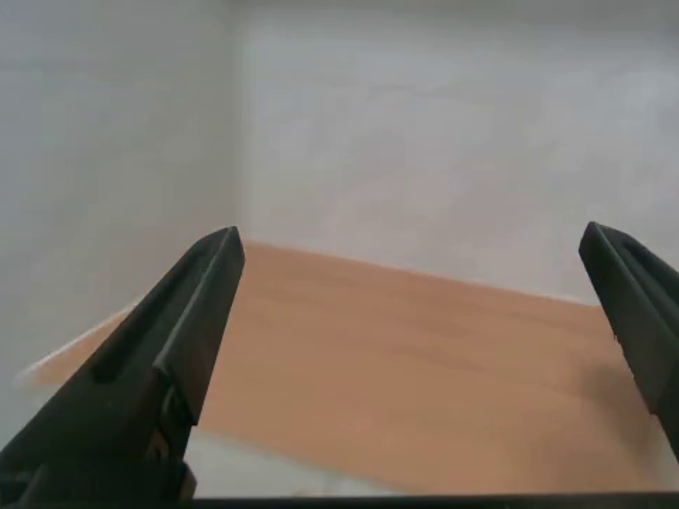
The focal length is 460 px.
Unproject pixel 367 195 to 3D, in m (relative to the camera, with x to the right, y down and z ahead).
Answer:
(0.064, -0.134, 1.058)

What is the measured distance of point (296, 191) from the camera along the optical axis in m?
1.119

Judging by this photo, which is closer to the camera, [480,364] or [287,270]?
[480,364]

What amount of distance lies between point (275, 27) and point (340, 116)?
23.3 cm

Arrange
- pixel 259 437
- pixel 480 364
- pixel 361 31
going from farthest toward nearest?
pixel 361 31
pixel 480 364
pixel 259 437

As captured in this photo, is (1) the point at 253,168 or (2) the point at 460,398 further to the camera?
(1) the point at 253,168

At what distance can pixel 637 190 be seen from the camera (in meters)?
0.852

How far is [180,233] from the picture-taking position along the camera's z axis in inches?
35.60

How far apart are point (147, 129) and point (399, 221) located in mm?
541

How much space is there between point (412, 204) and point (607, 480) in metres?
0.649

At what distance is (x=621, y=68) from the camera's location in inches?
31.53

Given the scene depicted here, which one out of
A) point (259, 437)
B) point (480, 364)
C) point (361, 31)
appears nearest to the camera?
point (259, 437)

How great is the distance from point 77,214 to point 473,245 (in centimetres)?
74.5

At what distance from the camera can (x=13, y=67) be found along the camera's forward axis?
1.857ft

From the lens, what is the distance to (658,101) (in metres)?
0.795

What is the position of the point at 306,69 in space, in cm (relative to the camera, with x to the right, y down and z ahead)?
(-7.2, -40.3, 101.7)

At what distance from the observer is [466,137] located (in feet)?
3.079

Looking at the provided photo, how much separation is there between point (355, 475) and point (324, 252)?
2.194 feet

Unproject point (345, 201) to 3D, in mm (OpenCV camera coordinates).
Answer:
(15, -123, 1081)

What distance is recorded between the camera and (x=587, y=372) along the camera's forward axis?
77.2cm

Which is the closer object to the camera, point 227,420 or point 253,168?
point 227,420

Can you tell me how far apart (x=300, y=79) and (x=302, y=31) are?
0.319 ft

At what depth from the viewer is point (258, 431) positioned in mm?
580
